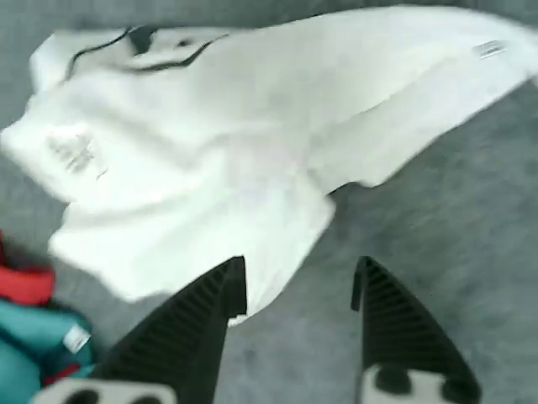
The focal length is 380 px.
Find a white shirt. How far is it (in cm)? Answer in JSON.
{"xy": [210, 143], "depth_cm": 24.9}
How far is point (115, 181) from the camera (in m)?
0.251
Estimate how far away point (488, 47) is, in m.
0.222
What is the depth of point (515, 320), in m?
0.239
